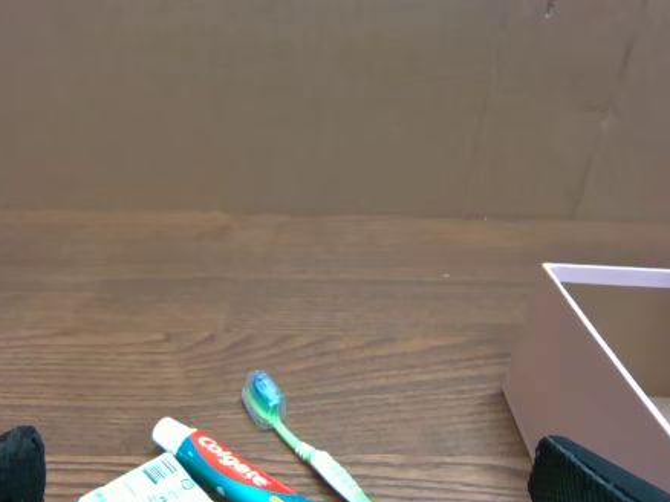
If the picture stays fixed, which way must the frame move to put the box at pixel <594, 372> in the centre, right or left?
right

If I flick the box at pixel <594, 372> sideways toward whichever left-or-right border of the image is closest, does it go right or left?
right

